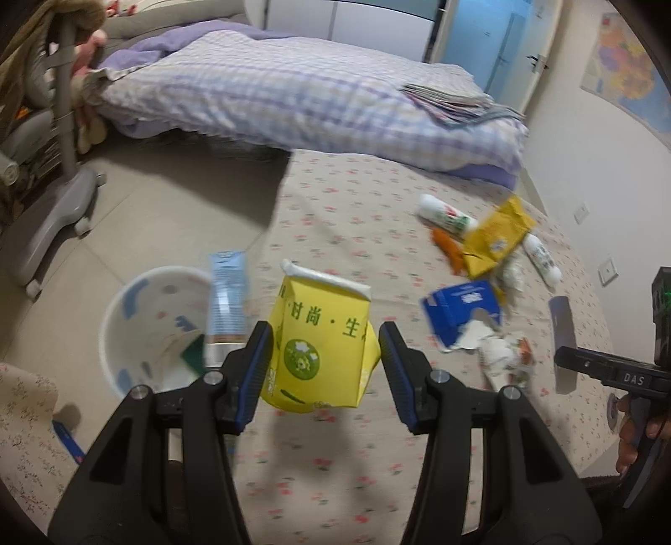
<question>what depth is the yellow bag at pixel [495, 239] at
Use centimetres.</question>
<answer>29.3 cm</answer>
<question>how far away is the point at [128, 268] from the camera in this shot
Use centimetres.</question>
<answer>58.9 cm</answer>
<question>Am I right that the light blue carton at pixel [226, 302] is closer to the camera than the yellow carton at pixel [321, 331], or not? Write 1 for yes and 0 for no.</question>
<answer>0</answer>
<question>What is the distance between the camera and the checked quilt at pixel [302, 92]? Use centimetres.</question>
<answer>49.5 cm</answer>
